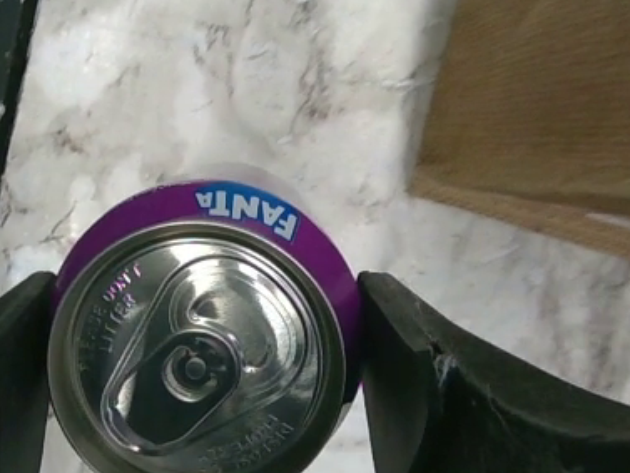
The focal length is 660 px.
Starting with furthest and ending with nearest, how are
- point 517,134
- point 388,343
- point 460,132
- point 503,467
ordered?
1. point 460,132
2. point 517,134
3. point 388,343
4. point 503,467

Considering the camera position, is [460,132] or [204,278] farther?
[460,132]

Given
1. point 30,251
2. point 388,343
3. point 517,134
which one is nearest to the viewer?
point 388,343

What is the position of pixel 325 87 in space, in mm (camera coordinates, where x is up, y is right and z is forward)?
(58, 4, 256)

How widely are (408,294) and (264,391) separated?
33 mm

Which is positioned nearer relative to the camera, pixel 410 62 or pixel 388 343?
pixel 388 343

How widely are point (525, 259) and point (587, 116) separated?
0.403ft

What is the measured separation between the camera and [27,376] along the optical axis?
11.2cm

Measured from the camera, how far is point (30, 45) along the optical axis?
0.24 metres

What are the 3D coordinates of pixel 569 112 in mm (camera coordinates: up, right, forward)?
(30, 61, 166)

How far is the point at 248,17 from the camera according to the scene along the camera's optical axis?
249mm

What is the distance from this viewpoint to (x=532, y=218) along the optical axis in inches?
10.47

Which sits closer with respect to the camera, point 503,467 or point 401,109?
point 503,467

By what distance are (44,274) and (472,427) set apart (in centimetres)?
9.4

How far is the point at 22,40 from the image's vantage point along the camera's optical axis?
23.9 centimetres

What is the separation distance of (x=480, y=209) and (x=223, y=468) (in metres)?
0.17

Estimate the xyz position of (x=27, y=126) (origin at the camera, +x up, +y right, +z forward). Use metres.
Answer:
(0.043, -0.112, 0.243)

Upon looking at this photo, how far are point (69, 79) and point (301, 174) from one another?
3.84 inches

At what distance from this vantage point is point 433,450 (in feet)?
0.32

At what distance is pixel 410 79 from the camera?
0.26 metres

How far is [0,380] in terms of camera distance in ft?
0.32

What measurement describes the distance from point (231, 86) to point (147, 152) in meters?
0.04

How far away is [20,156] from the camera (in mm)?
244
